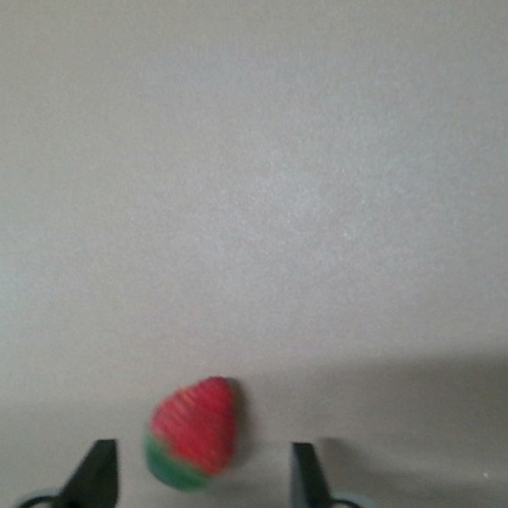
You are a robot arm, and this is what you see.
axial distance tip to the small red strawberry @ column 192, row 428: 0.010 m
